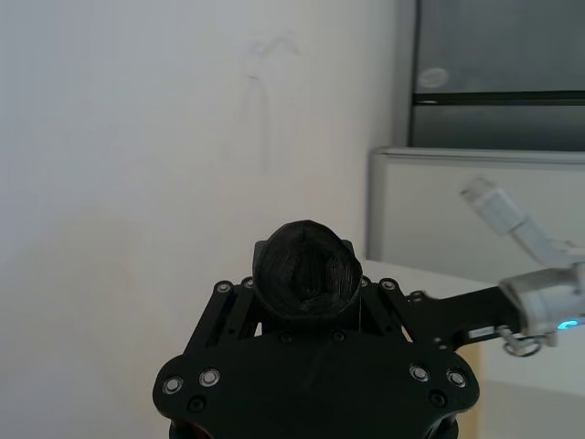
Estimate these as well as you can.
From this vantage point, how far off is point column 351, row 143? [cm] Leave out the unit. 71.8
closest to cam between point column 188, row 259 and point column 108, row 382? point column 108, row 382
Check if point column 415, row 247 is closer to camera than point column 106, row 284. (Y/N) N.
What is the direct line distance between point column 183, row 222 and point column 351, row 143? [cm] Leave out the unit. 47.8
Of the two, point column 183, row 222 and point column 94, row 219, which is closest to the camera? point column 94, row 219
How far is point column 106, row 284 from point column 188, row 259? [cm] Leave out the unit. 8.8
